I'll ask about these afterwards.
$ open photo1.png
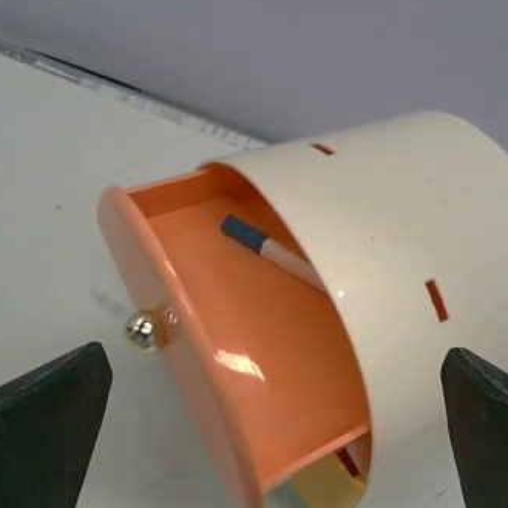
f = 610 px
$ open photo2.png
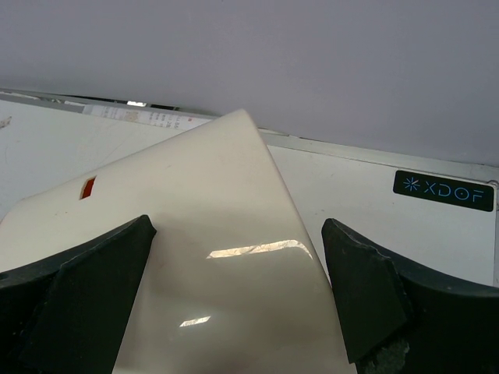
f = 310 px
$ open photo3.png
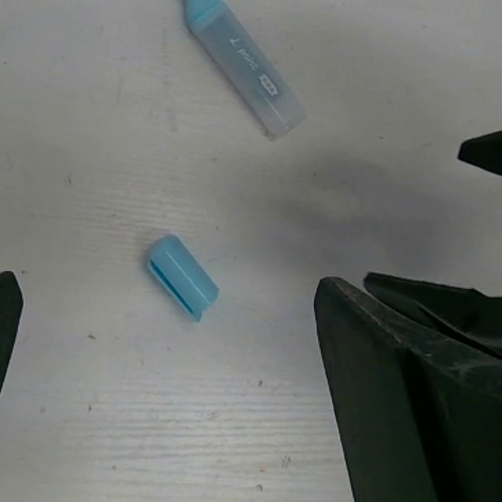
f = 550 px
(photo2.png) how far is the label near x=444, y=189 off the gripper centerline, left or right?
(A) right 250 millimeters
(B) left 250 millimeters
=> A
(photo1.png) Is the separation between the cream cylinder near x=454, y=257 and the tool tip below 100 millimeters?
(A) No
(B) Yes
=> A
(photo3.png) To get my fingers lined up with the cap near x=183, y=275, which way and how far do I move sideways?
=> Right 4 millimeters
